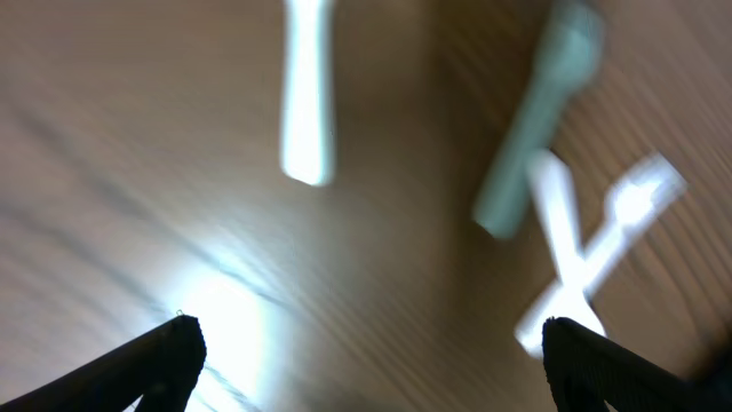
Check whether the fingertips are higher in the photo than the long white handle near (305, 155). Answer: no
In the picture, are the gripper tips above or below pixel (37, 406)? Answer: above
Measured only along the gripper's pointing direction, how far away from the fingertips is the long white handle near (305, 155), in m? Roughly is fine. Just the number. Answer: 0.15
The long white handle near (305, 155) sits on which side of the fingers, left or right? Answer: left
